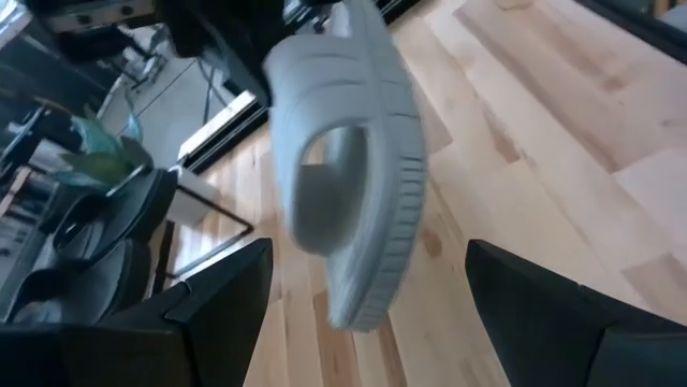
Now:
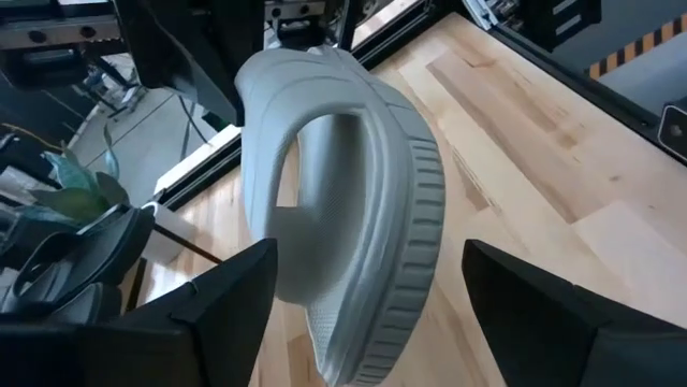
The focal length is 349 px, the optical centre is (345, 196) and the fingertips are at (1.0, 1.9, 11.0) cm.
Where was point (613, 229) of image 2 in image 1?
[662, 177]
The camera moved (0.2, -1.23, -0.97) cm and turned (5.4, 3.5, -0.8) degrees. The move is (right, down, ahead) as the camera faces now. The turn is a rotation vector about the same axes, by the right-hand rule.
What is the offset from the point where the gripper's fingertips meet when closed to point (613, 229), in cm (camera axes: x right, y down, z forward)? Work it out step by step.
Same point in image 1: (662, 177)
Lens distortion: small
Corrected for the turn = (662, 177) rotated by (-5.4, -3.5, 0.8) degrees = (625, 214)
Disparity in y = 214 - 229 = -15 px
Pixels from centre = 214 - 196 = 18 px
Depth = (focal length * move down - pixels from centre * move ahead) / disparity = (349 * (-1.23) - 18 * (-0.97)) / (-15) = (-429.27 - (-17.46)) / (-15) = -411.81 / (-15) = 27.5 cm
Right of the camera: about 21.4 cm
Down from the camera: about 2.6 cm
Offset = (right, down, depth) - fingertips = (21.4, 2.6, 27.5) - (1.0, 1.9, 11.0) = (20.4, 0.7, 16.5) cm
Between the fingers? no
